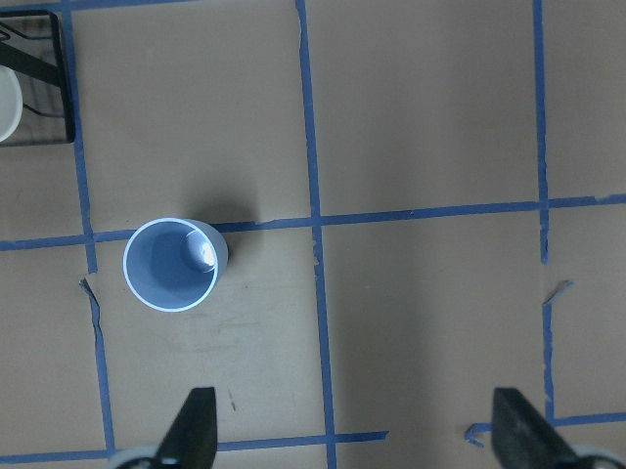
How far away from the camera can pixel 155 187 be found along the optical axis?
47.1cm

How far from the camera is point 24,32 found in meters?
0.45

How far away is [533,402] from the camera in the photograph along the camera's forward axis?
0.49 meters

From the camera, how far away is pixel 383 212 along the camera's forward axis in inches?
18.65

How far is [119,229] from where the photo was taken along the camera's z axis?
0.47 m

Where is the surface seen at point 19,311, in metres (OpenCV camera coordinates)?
(-0.317, 0.082, 0.478)

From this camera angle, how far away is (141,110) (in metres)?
0.46

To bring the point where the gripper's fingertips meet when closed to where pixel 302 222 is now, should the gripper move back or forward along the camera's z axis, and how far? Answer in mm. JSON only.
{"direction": "forward", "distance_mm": 313}

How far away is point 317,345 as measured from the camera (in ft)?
1.59

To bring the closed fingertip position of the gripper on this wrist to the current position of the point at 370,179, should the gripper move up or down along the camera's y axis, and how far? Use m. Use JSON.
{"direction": "up", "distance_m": 0.115}

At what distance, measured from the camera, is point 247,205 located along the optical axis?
1.550 feet

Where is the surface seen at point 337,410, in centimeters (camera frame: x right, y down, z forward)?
(2.2, 19.2, 48.9)

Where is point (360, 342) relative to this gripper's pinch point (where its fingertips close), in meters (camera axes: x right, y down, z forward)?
(0.034, 0.058, 0.323)

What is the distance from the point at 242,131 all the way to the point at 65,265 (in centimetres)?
23.4

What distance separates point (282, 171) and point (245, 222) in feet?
0.21

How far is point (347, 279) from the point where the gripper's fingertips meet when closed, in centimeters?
31.9

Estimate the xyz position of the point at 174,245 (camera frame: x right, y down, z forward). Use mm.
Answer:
(-147, 12, 465)

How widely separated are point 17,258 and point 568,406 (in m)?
0.61

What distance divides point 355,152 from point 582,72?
0.25m

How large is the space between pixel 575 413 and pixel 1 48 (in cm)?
64.8

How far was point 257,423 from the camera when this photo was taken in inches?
19.27

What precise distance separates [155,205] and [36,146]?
0.14m
